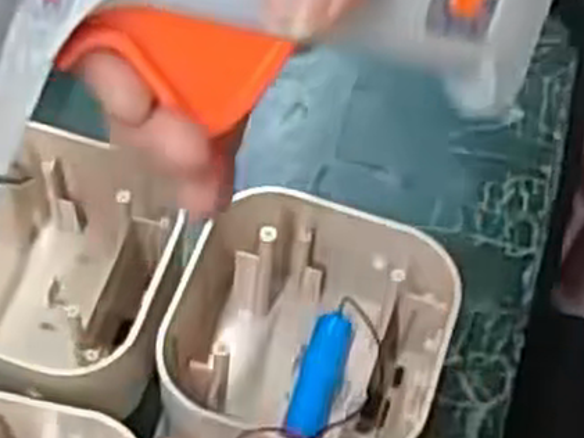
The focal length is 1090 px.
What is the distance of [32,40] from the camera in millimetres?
216

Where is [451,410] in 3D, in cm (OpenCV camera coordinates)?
(5.8, 7.1, 40.5)

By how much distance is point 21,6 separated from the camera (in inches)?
8.34

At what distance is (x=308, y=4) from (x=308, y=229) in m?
0.170

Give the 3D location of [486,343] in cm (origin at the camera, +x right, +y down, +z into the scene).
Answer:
(7.3, 4.7, 42.1)

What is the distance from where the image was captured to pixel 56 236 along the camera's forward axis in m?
0.426

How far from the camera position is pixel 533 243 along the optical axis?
0.444 m

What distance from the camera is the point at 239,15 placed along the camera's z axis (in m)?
0.242

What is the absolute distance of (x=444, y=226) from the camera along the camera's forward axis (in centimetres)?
44.6

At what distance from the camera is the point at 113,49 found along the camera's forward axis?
234mm

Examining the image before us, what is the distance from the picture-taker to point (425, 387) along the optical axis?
1.182ft

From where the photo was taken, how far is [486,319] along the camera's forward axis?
0.424 m

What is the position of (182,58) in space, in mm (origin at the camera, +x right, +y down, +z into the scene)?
(-25, -36, 245)
